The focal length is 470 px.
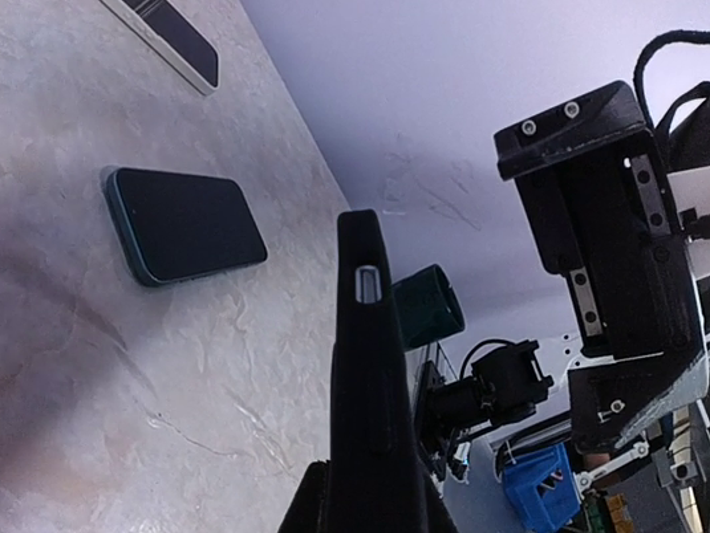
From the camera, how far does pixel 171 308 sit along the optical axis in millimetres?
249

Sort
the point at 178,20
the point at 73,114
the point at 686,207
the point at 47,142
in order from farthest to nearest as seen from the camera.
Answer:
the point at 178,20 > the point at 73,114 > the point at 47,142 > the point at 686,207

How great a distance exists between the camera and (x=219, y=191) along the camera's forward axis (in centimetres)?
33.6

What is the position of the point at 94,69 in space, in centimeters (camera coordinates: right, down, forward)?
(-17.2, -12.8, 25.7)

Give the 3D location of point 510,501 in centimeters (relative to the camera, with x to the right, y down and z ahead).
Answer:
(28.0, 43.0, 74.9)

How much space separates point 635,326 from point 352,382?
165 mm

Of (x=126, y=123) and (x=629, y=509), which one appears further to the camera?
(x=629, y=509)

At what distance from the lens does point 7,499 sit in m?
0.118

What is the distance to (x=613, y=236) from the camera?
185mm

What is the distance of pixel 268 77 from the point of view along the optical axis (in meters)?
0.584

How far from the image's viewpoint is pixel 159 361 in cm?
22.4

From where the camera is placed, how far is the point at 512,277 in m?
0.717

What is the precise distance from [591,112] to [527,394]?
40.2 cm

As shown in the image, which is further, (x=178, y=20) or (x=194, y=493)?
(x=178, y=20)

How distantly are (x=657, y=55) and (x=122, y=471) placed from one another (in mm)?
809

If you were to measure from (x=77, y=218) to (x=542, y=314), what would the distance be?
686 millimetres

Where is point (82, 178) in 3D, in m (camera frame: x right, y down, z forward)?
(-0.146, -0.046, 0.220)

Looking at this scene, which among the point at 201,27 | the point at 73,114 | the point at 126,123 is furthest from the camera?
the point at 201,27

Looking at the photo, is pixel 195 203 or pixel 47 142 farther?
pixel 195 203

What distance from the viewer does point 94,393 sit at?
0.584ft

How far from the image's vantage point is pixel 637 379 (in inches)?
6.46

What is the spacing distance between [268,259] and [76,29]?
233 mm

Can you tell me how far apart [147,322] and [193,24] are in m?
0.354
